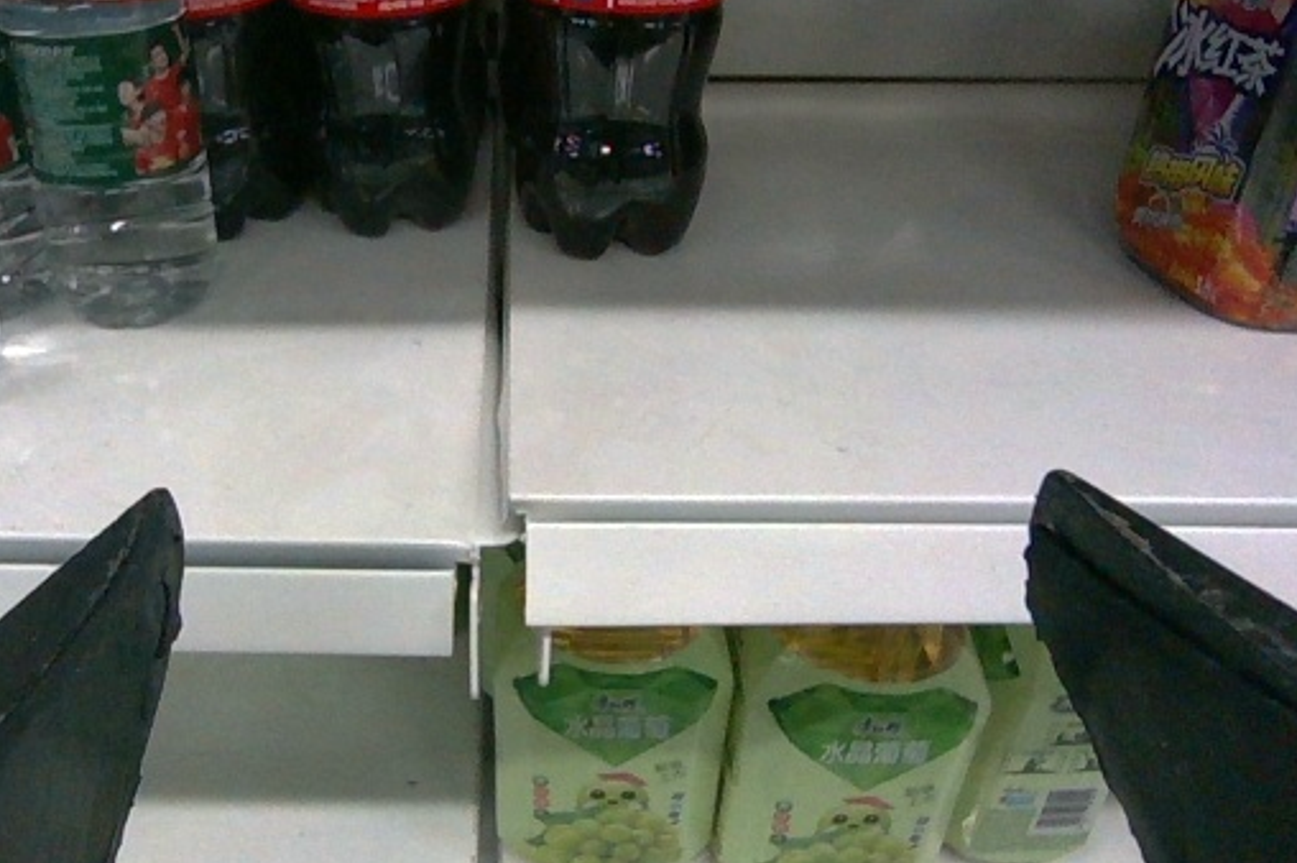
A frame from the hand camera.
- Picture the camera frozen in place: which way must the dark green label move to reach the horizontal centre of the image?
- Right.
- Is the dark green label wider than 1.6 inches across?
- Yes.
